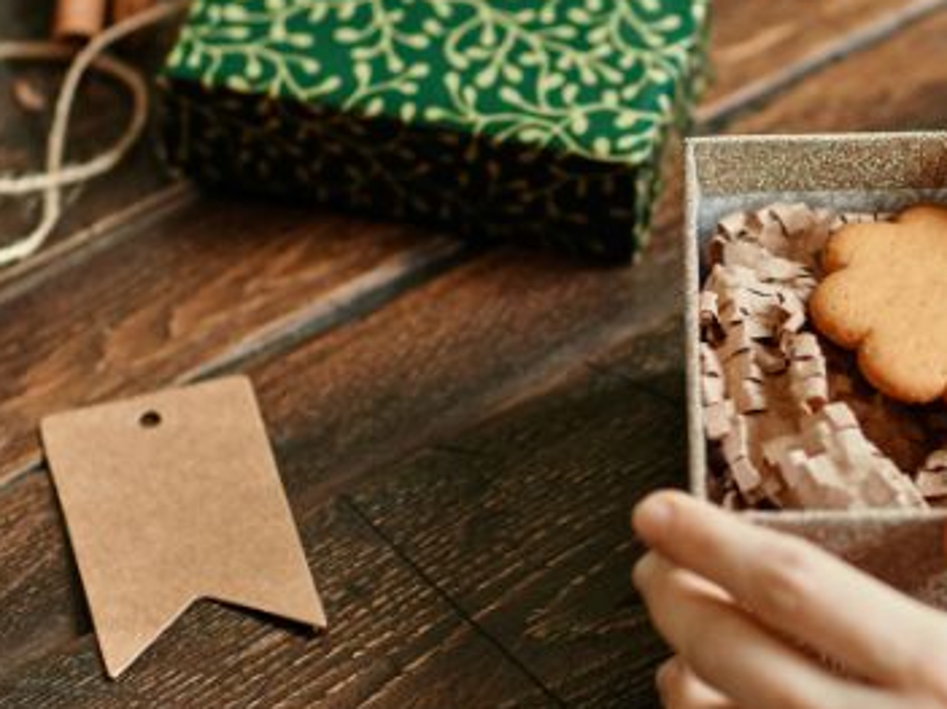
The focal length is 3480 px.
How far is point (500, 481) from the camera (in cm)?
90.1
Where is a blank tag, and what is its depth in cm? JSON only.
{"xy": [176, 513], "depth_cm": 89.1}
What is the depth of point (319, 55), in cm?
93.5
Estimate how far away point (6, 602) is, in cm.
87.9
